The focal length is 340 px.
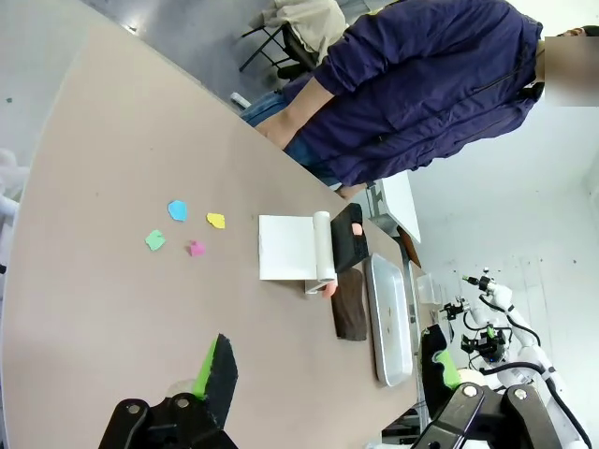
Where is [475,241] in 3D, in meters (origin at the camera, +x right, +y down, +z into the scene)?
(1.938, 0.138, 3.407)

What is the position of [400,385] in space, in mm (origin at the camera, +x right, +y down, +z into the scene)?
(290, 453, 885)

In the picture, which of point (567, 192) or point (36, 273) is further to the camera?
point (567, 192)

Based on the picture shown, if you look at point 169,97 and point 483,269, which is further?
point 483,269

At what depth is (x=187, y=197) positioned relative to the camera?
406 mm

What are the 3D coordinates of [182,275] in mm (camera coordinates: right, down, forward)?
(-135, 53, 372)

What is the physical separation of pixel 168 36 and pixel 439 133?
1.42 meters

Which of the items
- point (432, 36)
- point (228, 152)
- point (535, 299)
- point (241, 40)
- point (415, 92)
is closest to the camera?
point (228, 152)

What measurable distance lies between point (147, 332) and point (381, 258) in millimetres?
721

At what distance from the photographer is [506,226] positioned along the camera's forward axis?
3.25m

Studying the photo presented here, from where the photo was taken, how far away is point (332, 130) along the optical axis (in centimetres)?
80.2

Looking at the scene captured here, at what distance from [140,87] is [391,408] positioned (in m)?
0.90

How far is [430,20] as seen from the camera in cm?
57.6

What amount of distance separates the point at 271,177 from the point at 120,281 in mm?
336

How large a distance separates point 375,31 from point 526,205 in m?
3.48

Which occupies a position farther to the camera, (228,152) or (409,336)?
(409,336)

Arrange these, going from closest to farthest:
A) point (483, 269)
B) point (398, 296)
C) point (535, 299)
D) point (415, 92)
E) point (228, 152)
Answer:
point (228, 152)
point (415, 92)
point (398, 296)
point (535, 299)
point (483, 269)

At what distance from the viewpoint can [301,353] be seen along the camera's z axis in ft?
1.74

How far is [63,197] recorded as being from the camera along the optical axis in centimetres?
26.5

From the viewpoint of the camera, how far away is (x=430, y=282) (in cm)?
221.8

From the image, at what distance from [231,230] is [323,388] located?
0.33 meters

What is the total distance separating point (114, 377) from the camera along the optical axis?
0.27 m

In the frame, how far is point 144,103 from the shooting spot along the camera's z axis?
0.37 meters
